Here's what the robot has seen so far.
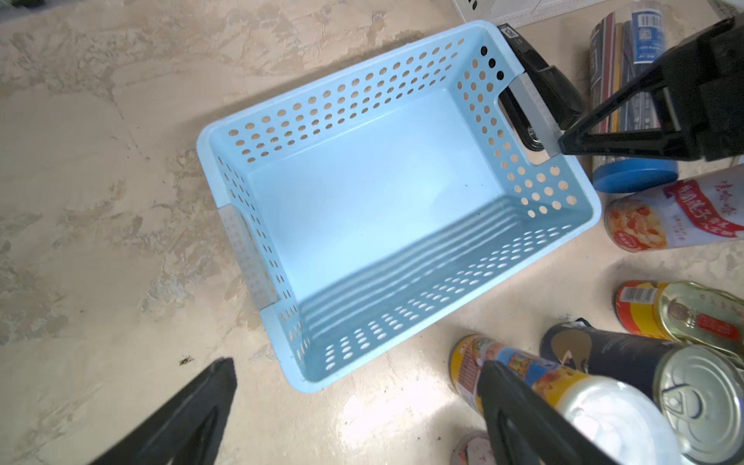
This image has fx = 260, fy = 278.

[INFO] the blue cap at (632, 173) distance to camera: 27.8 centimeters.
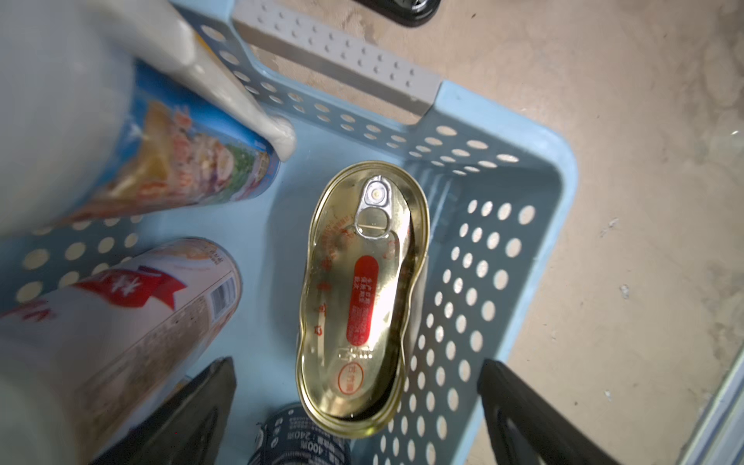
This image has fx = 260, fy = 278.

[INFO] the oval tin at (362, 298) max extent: 12.6 centimeters.
